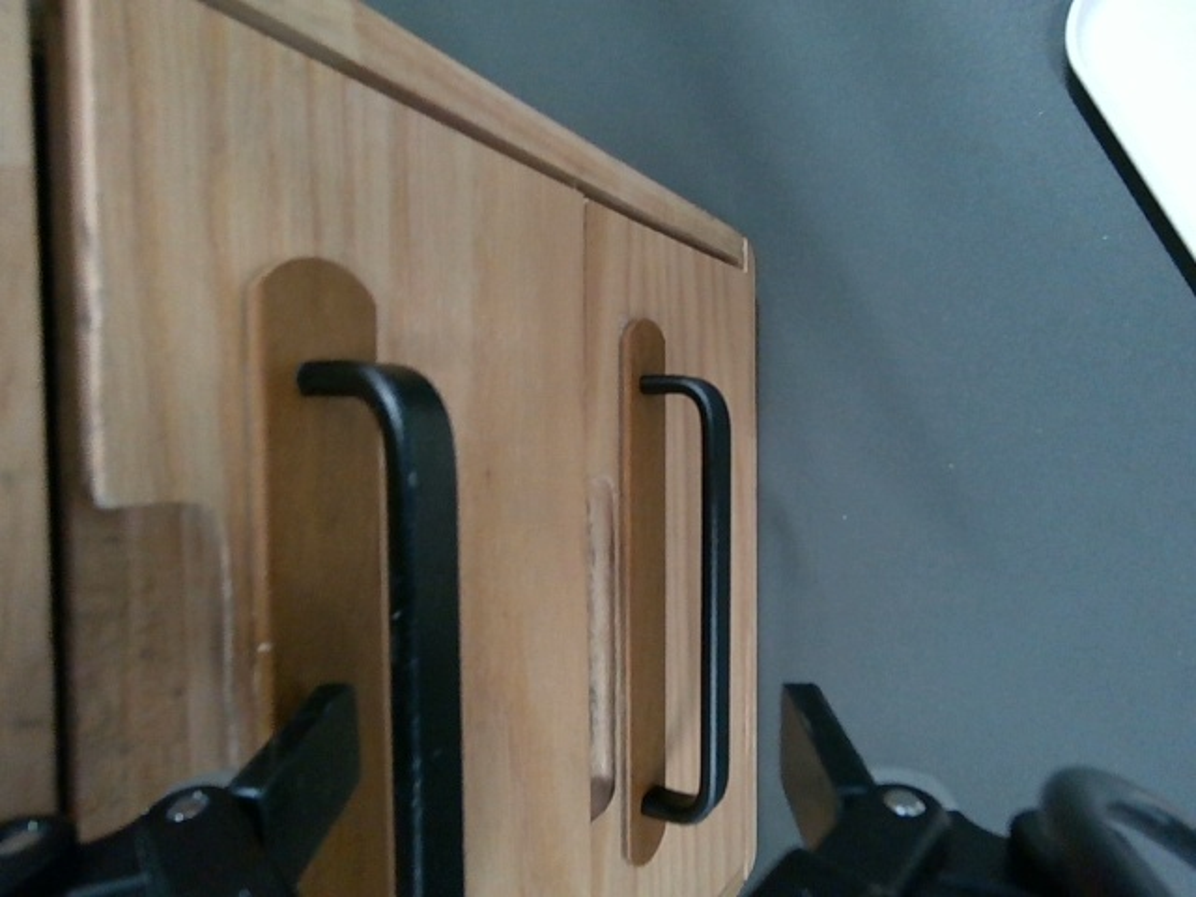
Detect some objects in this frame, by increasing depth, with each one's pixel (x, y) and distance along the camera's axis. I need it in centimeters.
1. wooden cabinet: [27, 709], 10.6 cm
2. wooden cabinet: [243, 193], 13.2 cm

